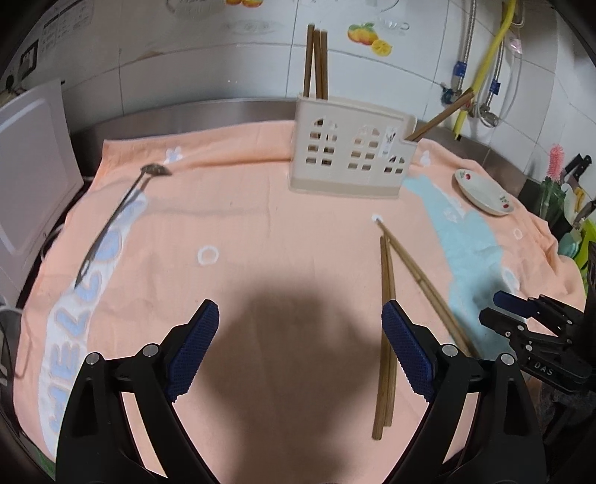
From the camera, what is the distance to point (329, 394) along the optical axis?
150mm

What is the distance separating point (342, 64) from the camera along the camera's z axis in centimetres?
33.5

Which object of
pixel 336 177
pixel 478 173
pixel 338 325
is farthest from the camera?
pixel 478 173

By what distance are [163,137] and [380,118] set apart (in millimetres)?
367

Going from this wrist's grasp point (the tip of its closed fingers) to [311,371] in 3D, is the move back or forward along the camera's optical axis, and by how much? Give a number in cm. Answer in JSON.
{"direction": "forward", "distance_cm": 3.3}

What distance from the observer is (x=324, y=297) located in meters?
0.22

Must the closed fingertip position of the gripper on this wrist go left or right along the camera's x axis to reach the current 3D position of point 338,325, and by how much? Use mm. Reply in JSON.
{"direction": "right", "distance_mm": 35}

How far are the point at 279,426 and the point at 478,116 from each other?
0.74 metres

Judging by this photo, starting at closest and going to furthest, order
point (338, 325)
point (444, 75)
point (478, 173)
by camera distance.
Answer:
point (338, 325)
point (444, 75)
point (478, 173)

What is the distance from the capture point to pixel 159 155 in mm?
352

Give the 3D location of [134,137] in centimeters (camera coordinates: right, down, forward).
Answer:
(-31.5, -19.6, 31.9)

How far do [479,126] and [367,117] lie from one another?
512mm

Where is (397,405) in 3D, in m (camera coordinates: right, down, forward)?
(0.082, 0.139, 0.143)

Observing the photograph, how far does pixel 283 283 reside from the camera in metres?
0.22

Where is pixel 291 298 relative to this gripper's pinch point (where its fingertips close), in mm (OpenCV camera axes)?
(-8, 20, 81)

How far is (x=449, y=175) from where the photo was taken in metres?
0.47

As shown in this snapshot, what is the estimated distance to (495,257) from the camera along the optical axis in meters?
0.29

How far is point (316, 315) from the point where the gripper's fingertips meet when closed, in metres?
0.08

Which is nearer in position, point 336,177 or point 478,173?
point 336,177

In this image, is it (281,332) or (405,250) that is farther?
(405,250)

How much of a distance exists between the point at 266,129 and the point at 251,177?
0.10 m

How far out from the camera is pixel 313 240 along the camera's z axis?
0.886 feet

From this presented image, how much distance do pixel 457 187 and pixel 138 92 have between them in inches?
28.19

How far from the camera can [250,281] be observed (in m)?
0.22

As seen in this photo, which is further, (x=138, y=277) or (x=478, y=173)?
(x=478, y=173)

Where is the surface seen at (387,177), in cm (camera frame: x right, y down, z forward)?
(13.8, -10.0, 33.7)

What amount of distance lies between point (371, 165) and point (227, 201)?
21.4cm
